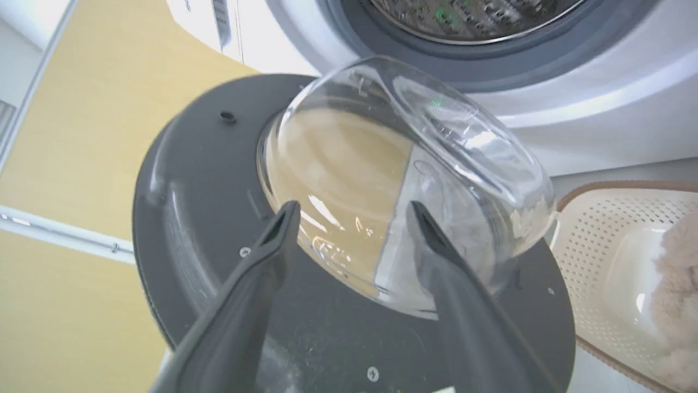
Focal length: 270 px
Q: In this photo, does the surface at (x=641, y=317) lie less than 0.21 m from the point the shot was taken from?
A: No.
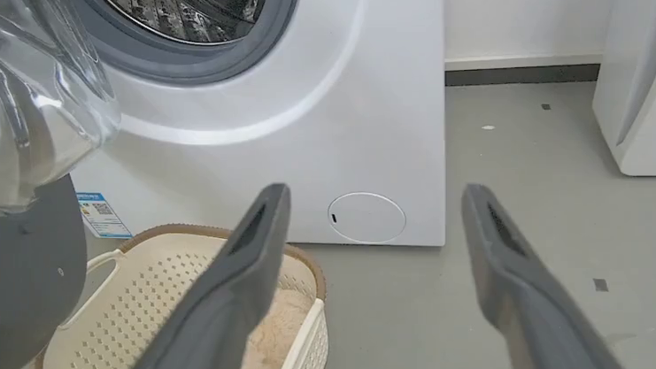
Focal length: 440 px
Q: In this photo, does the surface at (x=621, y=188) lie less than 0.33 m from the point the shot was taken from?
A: No.
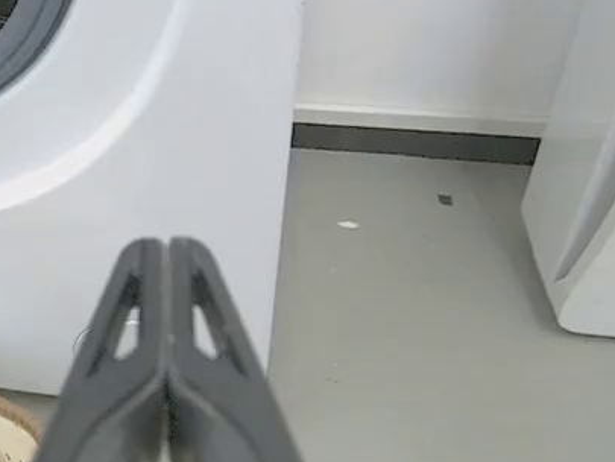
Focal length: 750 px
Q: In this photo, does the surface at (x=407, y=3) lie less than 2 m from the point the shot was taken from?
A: Yes.
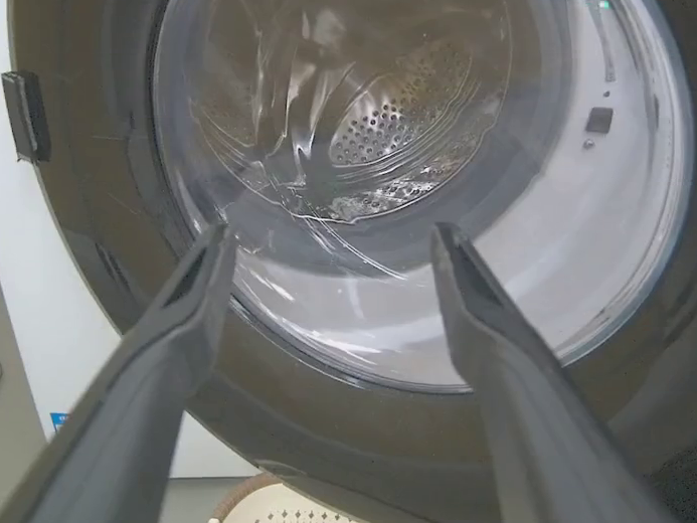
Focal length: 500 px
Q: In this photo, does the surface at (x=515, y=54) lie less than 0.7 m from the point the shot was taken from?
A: Yes.
